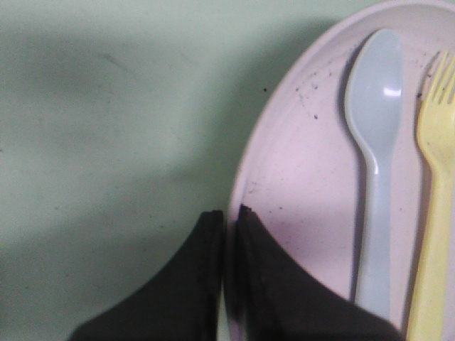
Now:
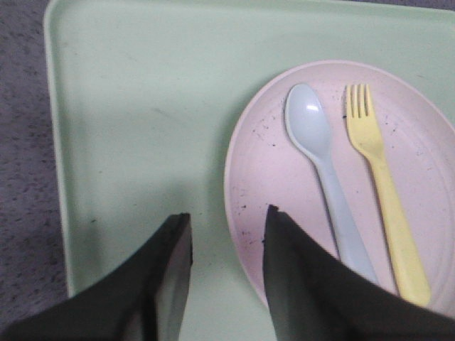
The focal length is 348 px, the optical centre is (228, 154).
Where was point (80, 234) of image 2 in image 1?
out of view
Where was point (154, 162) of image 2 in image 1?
[97, 140]
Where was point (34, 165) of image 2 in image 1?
out of view
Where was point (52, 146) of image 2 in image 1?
out of view
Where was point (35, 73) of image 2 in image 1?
out of view
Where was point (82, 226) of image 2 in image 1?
out of view
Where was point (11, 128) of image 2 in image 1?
out of view
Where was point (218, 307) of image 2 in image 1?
out of view
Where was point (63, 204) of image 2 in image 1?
out of view
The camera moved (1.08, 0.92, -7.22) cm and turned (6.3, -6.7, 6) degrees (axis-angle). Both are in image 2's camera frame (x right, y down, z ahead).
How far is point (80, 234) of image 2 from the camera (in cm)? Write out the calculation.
In image 1: out of view, so can't triangulate
Depth ≈ 18.6 cm
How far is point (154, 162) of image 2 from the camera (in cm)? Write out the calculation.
In image 1: (97, 140)
Lens distortion: small
Corrected for the turn = (97, 140) rotated by (-6.3, 6.7, -6) degrees = (143, 189)
Shift in y = 189 - 162 = 27 px
Pixels from centre = 189 - 154 = 35 px
Depth = (focal length · move down - pixels from centre · move ahead) / shift = (348 · 0.92 - 35 · (-7.22)) / 27 = (320.16 - (-252.7)) / 27 = 572.86 / 27 = 21.2 cm
